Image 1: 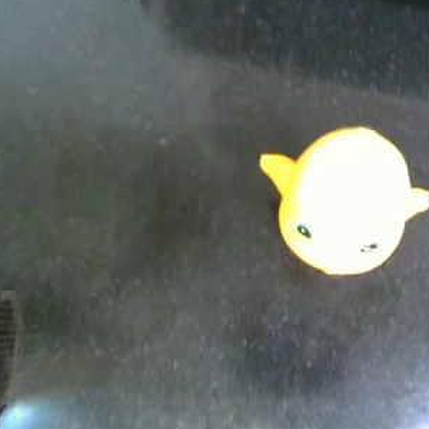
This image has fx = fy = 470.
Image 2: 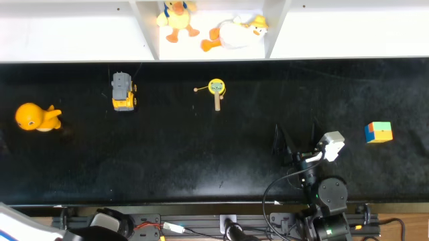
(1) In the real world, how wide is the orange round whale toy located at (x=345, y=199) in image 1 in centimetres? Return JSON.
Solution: {"value_cm": 6.7}
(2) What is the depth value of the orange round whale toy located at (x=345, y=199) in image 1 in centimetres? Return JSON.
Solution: {"value_cm": 20.8}
